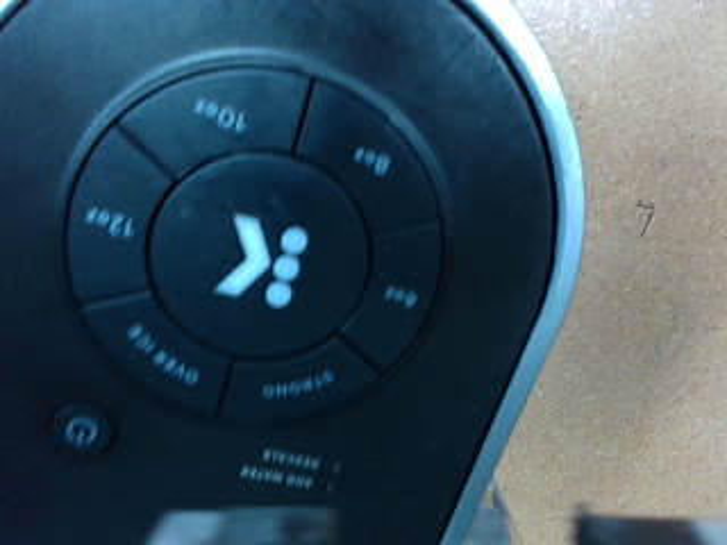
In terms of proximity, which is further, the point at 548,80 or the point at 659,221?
the point at 659,221

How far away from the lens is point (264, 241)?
0.401 feet

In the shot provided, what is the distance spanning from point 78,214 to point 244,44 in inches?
1.56

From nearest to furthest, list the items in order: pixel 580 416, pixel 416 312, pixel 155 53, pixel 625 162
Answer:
1. pixel 155 53
2. pixel 416 312
3. pixel 625 162
4. pixel 580 416

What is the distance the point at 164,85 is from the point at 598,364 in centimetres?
45.4

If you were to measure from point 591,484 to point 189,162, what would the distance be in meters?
0.52

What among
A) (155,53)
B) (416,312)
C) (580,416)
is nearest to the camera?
(155,53)

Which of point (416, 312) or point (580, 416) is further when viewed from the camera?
point (580, 416)

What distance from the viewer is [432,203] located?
4.86 inches

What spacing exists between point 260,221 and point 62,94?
3.7 centimetres

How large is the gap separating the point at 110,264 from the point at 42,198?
0.050 ft

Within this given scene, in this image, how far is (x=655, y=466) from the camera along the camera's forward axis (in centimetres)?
55.1

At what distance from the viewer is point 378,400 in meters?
0.14

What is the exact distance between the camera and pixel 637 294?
1.607 feet

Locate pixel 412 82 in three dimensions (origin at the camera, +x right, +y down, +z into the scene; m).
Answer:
(0.006, -0.031, 0.116)

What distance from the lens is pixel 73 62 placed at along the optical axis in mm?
109

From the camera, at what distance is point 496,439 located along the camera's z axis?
0.15 metres

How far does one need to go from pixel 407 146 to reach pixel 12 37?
6.4 centimetres

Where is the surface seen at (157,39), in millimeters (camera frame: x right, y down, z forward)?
(-34, -36, 109)

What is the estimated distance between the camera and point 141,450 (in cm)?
13.6

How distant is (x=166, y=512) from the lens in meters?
0.14

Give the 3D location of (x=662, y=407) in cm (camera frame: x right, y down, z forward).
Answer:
(21.7, 10.3, 52.9)

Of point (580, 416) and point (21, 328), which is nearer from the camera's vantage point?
point (21, 328)
